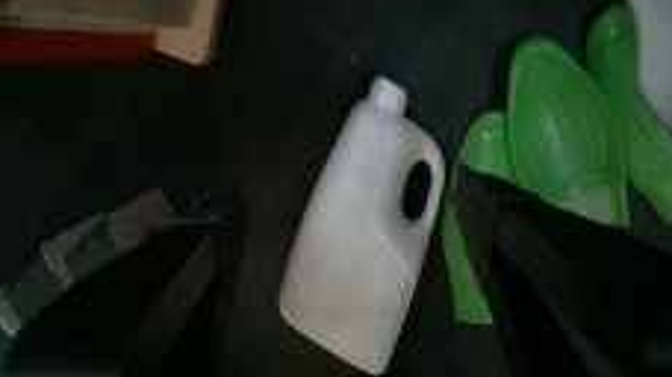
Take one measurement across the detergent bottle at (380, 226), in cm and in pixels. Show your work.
Real size ≈ 4.0 cm
Endpoints: (310, 203), (427, 242)
Size in pixels = √((427 − 310)² + (242 − 203)²) = 123 px
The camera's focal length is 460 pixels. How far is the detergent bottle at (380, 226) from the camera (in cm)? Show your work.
Distance from the camera = focal length × real size / size in pixels = 460 × 4.0 / 123 = 15.0 cm
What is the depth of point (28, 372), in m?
0.07
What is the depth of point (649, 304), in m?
0.07
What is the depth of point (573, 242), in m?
0.09
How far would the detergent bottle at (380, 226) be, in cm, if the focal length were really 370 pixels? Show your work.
Distance from the camera = focal length × real size / size in pixels = 370 × 4.0 / 123 = 12.0 cm
